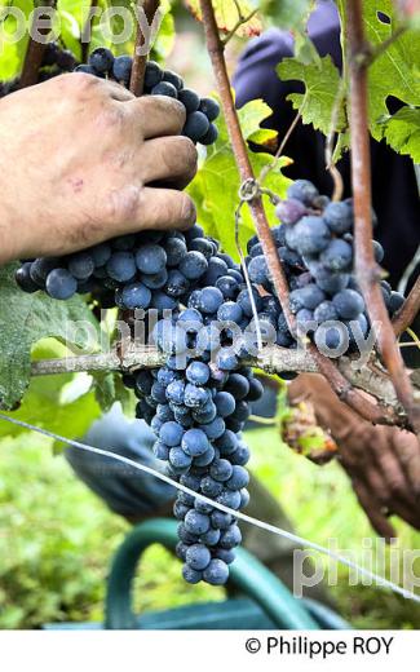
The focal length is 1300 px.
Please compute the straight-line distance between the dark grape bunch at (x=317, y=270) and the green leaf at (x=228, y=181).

Close to 238 mm.

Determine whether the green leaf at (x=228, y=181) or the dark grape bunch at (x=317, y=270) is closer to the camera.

The dark grape bunch is the nearer one.

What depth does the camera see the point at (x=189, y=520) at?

Maybe 604 mm.

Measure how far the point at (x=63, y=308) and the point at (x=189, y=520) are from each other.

roughly 134 mm

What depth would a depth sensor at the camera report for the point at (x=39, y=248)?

Approximately 574 mm.

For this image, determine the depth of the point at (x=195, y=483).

Roughly 608 mm from the viewpoint.

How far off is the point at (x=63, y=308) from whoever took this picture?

Around 666 mm.

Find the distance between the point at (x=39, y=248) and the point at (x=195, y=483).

Estimated: 132 mm.

